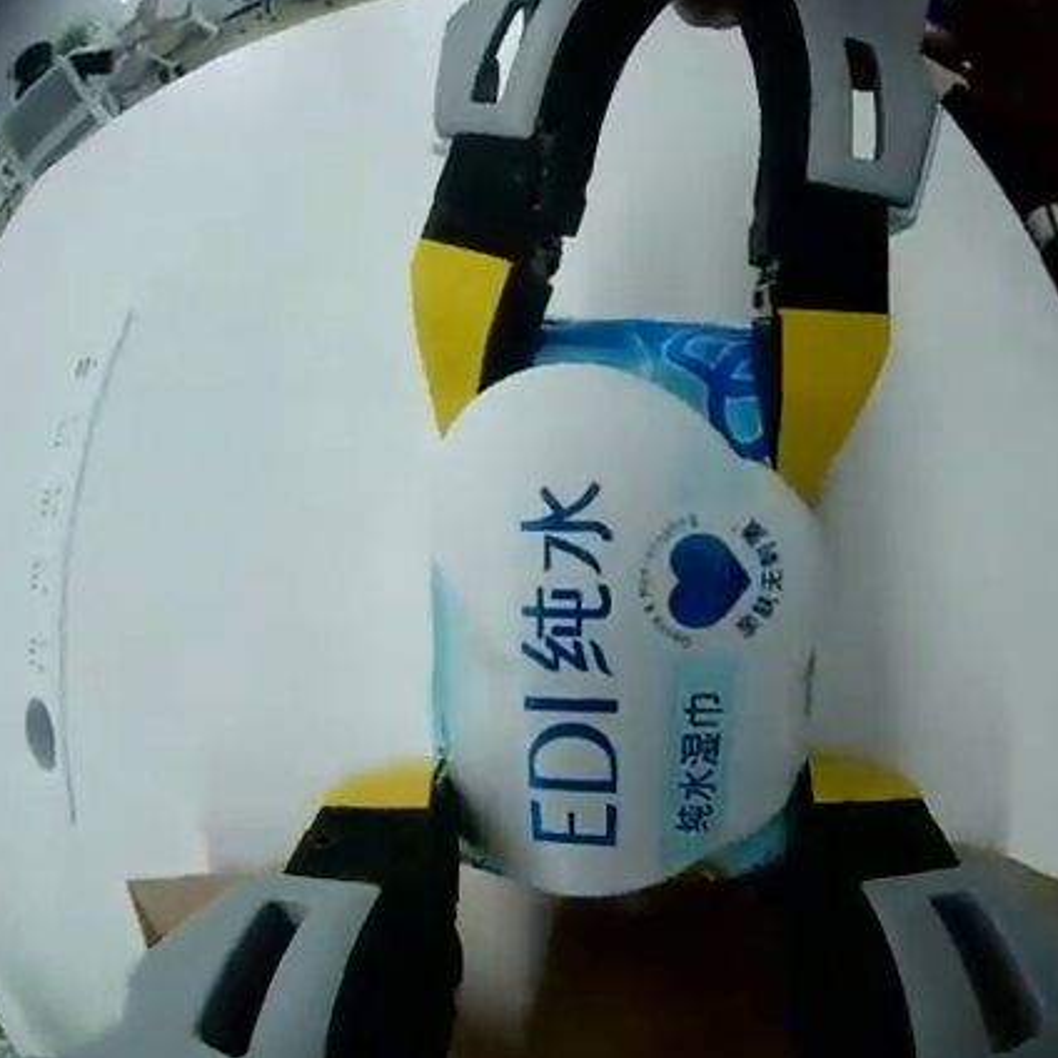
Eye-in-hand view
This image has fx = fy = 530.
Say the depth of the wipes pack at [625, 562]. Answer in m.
0.089 metres
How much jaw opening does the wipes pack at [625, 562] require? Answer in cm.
7.3 centimetres
